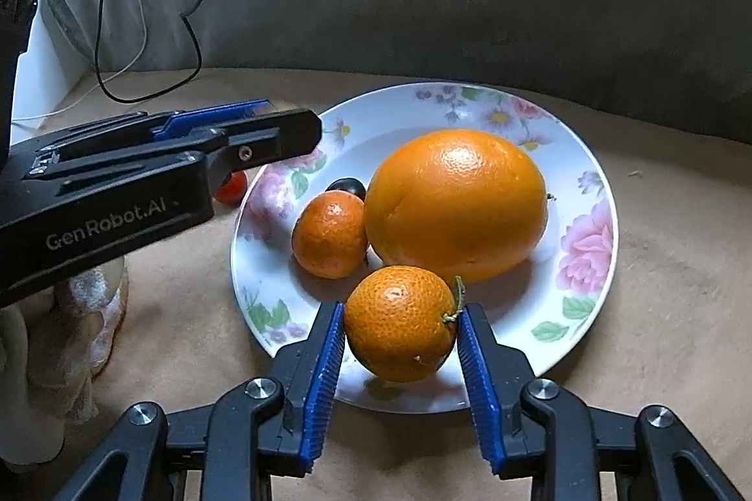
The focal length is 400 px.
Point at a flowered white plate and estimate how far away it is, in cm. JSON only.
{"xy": [589, 192], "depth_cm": 16.7}
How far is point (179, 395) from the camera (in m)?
0.163
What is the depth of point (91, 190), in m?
0.070
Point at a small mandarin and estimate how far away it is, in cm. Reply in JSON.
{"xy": [329, 236], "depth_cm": 16.5}
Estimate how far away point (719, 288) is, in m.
0.150
